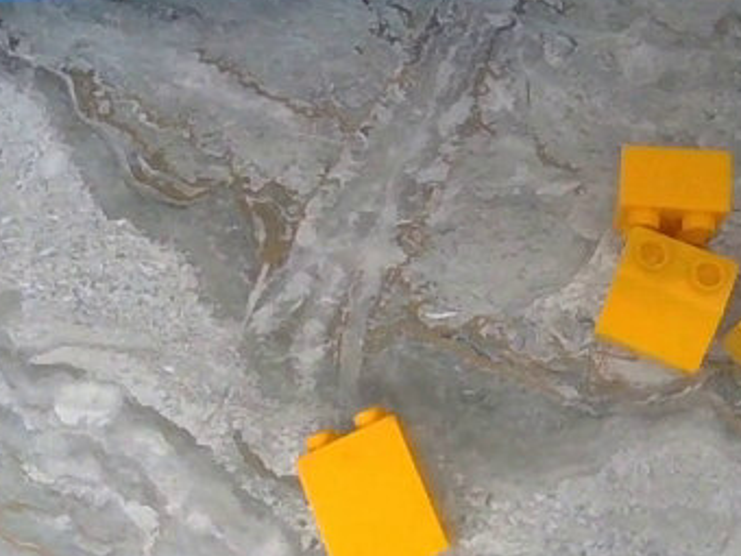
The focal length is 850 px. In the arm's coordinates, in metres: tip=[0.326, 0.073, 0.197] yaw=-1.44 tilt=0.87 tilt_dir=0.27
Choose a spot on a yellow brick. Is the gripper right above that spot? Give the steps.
Yellow brick: at (365, 485)
Spot straight below the gripper: (498, 512)
Error right in the image ≈ -0.034 m
Error up in the image ≈ 0.008 m
Image right, in the arm's axes = (cos(yaw), sin(yaw)) = (cos(-1.44), sin(-1.44)) = (0.130, -0.991)
Image up, in the arm's axes = (-sin(yaw), cos(yaw)) = (0.991, 0.130)
Move = error right × image right + error up × image up = -0.034 × (0.130, -0.991) + 0.008 × (0.991, 0.130) = (0.004, 0.035) m
Goal = tip + move = (0.326, 0.073) + (0.004, 0.035) = (0.330, 0.108) m
Length of the move = √(0.004² + 0.035²) = 0.035 m
Lined up (within 0.02 m)? 0.035 ≥ 0.02, so no
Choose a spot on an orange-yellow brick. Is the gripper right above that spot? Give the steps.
Orange-yellow brick: at (674, 190)
Spot straight below the gripper: (498, 512)
Error right in the image ≈ 0.060 m
Error up in the image ≈ 0.086 m
Image right, in the arm's axes = (cos(yaw), sin(yaw)) = (cos(-1.44), sin(-1.44)) = (0.130, -0.991)
Image up, in the arm's axes = (-sin(yaw), cos(yaw)) = (0.991, 0.130)
Move = error right × image right + error up × image up = 0.060 × (0.130, -0.991) + 0.086 × (0.991, 0.130) = (0.093, -0.048) m
Goal = tip + move = (0.326, 0.073) + (0.093, -0.048) = (0.419, 0.025) m
Length of the move = √(0.093² + (-0.048)²) = 0.105 m
Lined up (within 0.02 m)? 0.105 ≥ 0.02, so no
